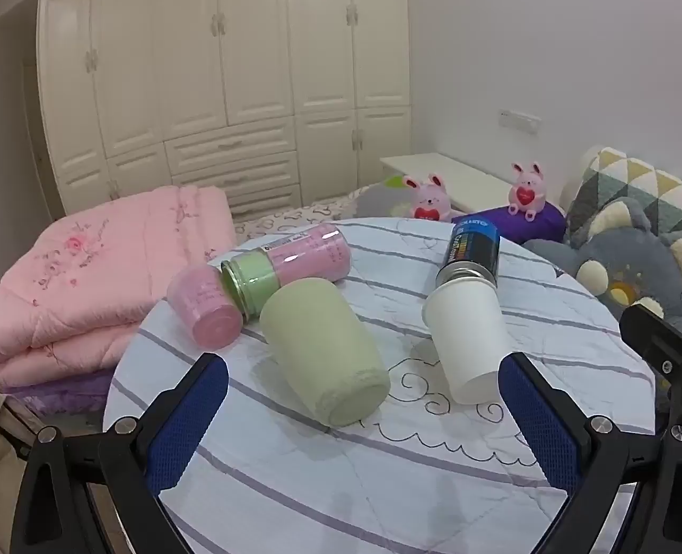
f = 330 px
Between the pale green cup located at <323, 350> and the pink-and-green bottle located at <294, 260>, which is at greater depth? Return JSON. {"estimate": "pink-and-green bottle"}
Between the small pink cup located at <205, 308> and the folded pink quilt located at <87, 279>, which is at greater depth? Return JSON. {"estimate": "folded pink quilt"}
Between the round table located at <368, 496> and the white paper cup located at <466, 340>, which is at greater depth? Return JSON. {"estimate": "white paper cup"}
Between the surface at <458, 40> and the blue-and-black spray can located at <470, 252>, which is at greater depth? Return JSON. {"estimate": "surface at <458, 40>"}
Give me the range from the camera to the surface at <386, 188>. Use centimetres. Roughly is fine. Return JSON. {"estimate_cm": 139}
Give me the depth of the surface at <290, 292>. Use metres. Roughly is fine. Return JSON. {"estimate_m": 0.26}
